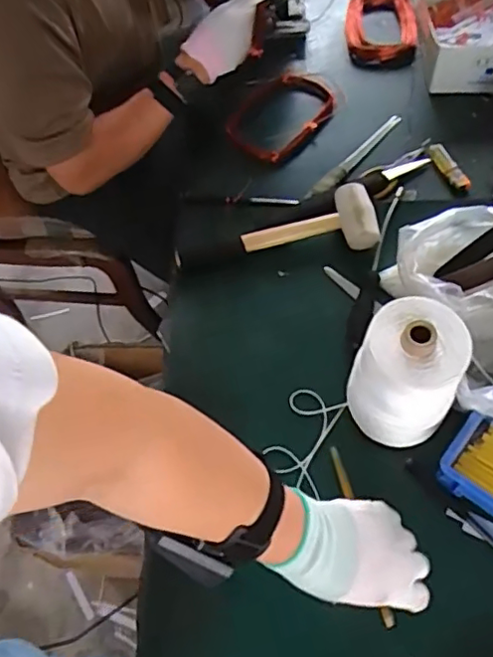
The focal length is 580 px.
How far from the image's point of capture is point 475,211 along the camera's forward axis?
2.175 feet

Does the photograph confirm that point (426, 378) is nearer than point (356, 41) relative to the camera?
Yes

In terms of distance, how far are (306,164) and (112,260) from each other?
0.524m

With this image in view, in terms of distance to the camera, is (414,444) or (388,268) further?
(388,268)

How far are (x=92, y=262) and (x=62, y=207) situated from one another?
13.5cm

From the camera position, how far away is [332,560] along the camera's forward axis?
487mm

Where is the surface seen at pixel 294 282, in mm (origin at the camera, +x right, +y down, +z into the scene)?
(63, -60, 748)

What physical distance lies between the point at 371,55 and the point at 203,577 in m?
0.811

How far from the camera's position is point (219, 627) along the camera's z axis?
56.8 cm

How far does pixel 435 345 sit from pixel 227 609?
12.53 inches

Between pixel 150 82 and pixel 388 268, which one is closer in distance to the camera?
pixel 388 268

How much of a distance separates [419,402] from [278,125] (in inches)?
19.91

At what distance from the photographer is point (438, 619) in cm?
55.9

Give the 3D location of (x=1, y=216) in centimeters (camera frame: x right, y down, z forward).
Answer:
(-48.8, -22.5, 115.6)

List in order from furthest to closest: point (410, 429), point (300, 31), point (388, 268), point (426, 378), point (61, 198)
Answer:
point (61, 198)
point (300, 31)
point (388, 268)
point (410, 429)
point (426, 378)

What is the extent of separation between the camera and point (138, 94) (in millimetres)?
849

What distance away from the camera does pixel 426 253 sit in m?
0.681

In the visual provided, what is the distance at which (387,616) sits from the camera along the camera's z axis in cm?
55.0

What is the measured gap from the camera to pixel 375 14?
0.958 m

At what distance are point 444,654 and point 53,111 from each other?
79.9 cm

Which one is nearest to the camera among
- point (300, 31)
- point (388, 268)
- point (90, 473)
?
point (90, 473)

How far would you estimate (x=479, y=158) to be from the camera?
0.794 m

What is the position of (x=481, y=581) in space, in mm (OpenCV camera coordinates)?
(226, 242, 572)
